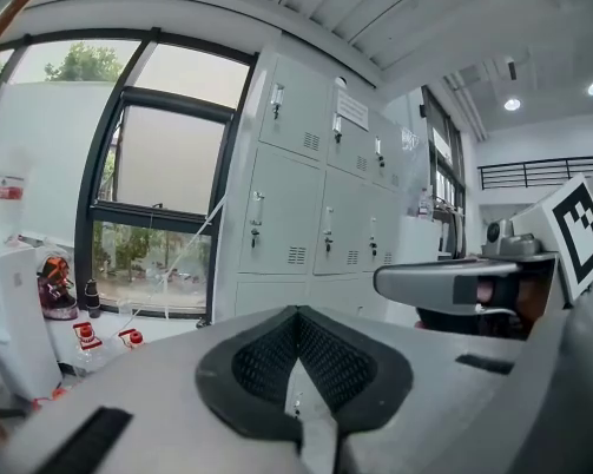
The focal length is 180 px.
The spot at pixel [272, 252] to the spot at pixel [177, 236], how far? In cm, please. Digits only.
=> 95.9
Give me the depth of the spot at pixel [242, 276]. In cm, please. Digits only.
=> 57.3
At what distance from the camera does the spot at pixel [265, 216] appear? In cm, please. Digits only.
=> 59.0
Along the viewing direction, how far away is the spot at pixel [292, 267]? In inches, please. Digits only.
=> 25.9
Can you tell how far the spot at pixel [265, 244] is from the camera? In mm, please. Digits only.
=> 599
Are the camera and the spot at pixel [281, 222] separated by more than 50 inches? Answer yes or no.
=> No
